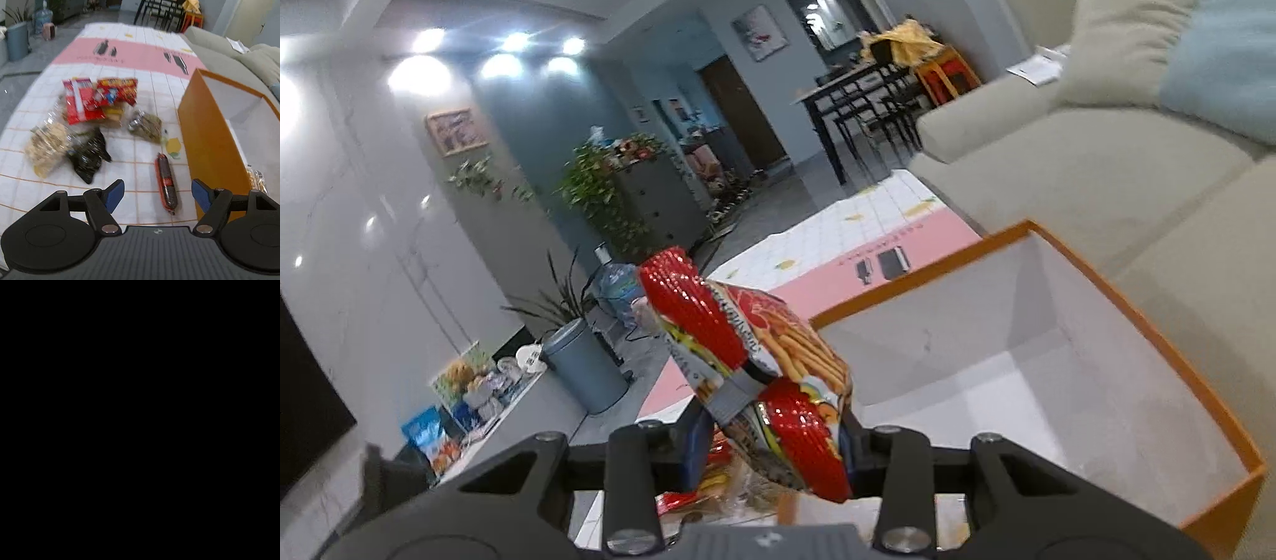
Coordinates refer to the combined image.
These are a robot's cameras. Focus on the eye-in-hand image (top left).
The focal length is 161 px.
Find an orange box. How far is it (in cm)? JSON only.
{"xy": [210, 138], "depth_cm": 22.3}
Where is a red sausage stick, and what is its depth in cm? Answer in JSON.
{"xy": [166, 183], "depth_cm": 23.0}
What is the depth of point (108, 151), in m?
0.256
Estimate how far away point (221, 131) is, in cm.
19.9
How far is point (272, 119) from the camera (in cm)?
31.4
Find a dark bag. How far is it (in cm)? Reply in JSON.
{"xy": [90, 155], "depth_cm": 21.8}
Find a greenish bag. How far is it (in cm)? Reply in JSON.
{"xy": [146, 127], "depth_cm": 28.1}
